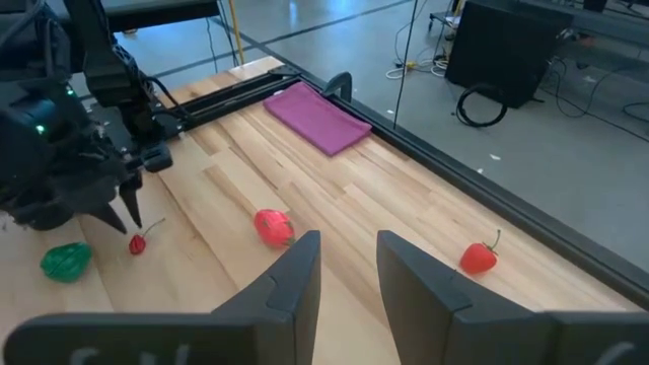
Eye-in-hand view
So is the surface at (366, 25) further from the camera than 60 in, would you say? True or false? true
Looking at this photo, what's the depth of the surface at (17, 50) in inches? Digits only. 12.4
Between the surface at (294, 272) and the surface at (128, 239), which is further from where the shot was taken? surface at (128, 239)
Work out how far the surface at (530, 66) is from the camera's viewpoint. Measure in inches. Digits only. 83.7
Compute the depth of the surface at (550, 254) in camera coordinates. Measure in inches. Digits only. 19.0
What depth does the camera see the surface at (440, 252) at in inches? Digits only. 19.0
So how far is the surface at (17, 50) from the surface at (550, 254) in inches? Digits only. 27.4
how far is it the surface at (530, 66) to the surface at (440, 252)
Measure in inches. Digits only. 86.9
